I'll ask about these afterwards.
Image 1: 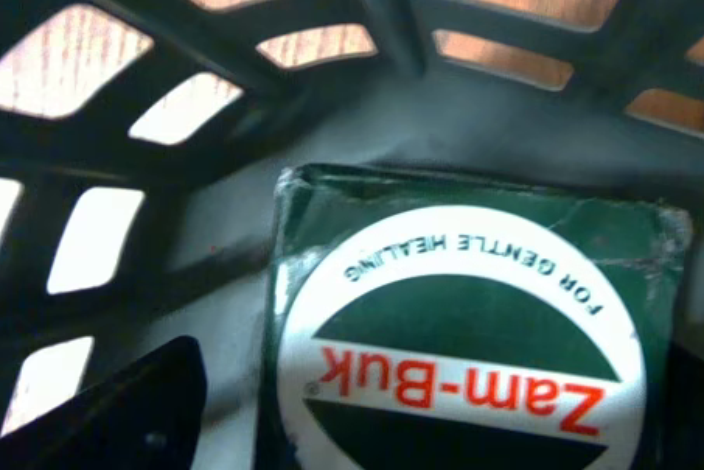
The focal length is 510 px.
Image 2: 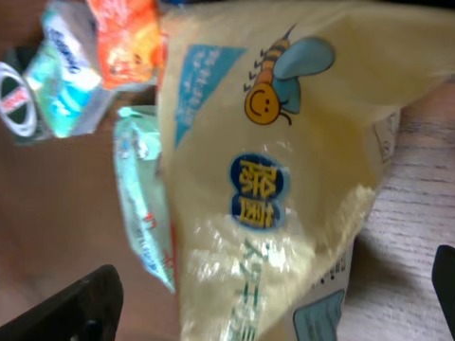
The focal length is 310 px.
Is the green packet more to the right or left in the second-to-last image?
right
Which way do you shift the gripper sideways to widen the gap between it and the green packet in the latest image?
right
